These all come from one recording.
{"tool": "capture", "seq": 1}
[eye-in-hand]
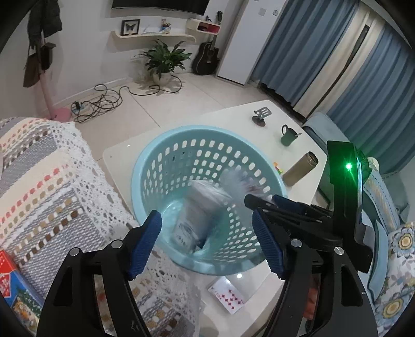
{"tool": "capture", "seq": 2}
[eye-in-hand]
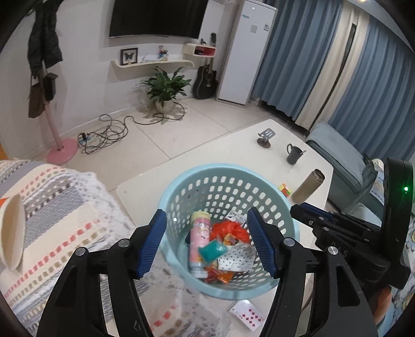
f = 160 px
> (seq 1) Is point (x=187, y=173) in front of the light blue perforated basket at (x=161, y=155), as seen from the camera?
No.
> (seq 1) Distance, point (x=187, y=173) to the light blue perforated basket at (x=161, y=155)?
That's roughly 0.128 meters.
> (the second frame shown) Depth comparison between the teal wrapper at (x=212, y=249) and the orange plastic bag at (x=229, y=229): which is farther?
The orange plastic bag is further away.
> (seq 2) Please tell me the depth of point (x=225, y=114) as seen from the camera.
Roughly 2.030 meters from the viewpoint.
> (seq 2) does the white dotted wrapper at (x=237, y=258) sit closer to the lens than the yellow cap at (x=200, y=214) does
Yes.
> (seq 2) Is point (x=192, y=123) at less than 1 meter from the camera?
No.
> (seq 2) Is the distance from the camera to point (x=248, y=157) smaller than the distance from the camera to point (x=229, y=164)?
No.
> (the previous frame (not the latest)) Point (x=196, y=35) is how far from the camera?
Roughly 1.495 meters.
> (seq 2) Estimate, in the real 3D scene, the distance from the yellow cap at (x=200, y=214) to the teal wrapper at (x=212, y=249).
That's roughly 0.113 meters.
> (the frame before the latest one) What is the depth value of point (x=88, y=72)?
Depth: 1.005 meters.
